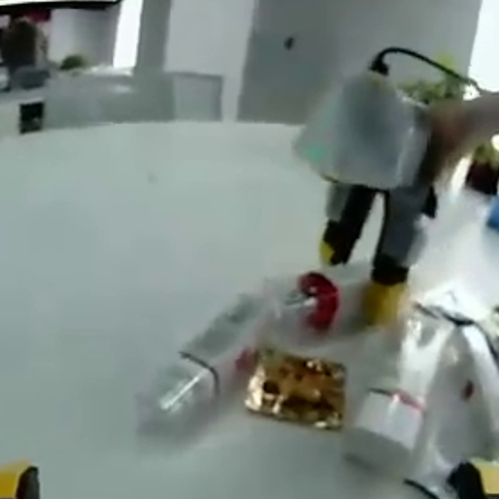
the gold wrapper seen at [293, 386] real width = 6.5cm
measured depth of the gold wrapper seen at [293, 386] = 24.9cm
